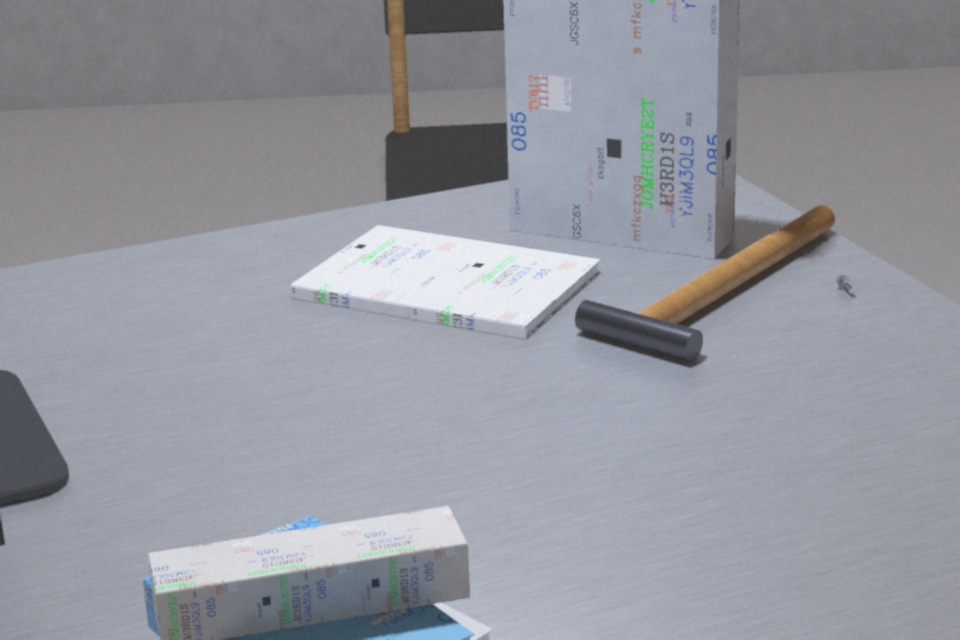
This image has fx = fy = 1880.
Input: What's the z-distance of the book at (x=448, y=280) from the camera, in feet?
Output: Roughly 5.5 ft.
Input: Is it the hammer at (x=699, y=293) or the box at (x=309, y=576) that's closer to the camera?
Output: The box.
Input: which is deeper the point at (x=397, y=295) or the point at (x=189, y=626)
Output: The point at (x=397, y=295).
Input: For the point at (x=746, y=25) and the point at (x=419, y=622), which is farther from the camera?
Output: The point at (x=746, y=25).
